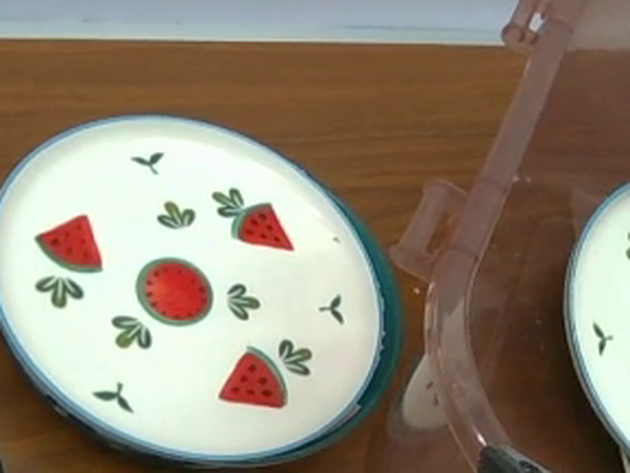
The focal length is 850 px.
(1) Quick one: depth of the plastic bin at pixel x=530, y=81?
Solution: The distance from the camera to the plastic bin at pixel x=530, y=81 is 414 millimetres.
(2) Checking: how far is the spot at x=158, y=175 from my camera right now?
Solution: The camera sees the spot at x=158, y=175 at a depth of 470 millimetres.
(3) Find the distance between the spot at x=441, y=64 and the camera.
Solution: Measured from the camera, the spot at x=441, y=64 is 669 millimetres away.
(4) Tell me how far it is between the plastic bin at pixel x=530, y=81 and the spot at x=441, y=64.
Solution: distance from the plastic bin at pixel x=530, y=81 to the spot at x=441, y=64 is roughly 261 millimetres
(5) Tell me how far it is between the spot at x=362, y=458 and the spot at x=125, y=275.
Solution: Measured in 3D, the distance from the spot at x=362, y=458 to the spot at x=125, y=275 is 156 millimetres.
(6) Is the spot at x=125, y=275 further away from the camera than the spot at x=44, y=9? Yes or no?
Solution: no
(7) How far does the camera sit from the spot at x=362, y=458?
Solution: Measured from the camera, the spot at x=362, y=458 is 440 millimetres away.
